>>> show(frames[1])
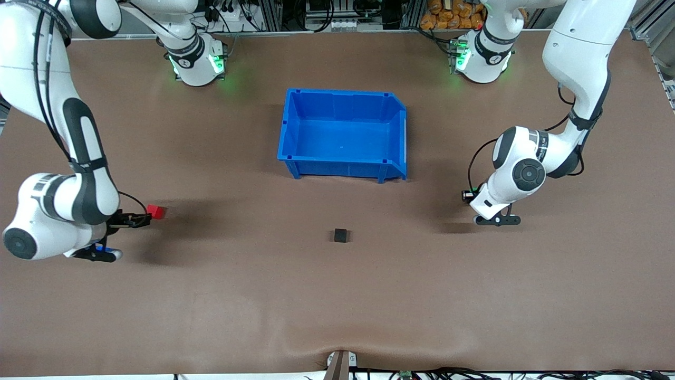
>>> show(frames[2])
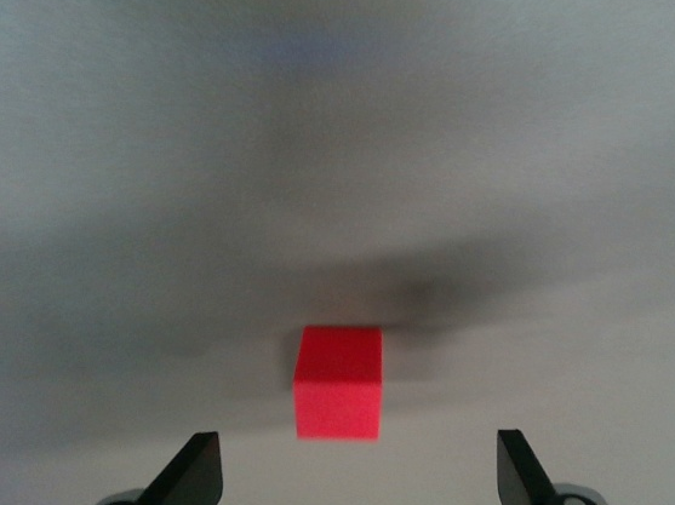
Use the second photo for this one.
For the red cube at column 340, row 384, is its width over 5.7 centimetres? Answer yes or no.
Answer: No
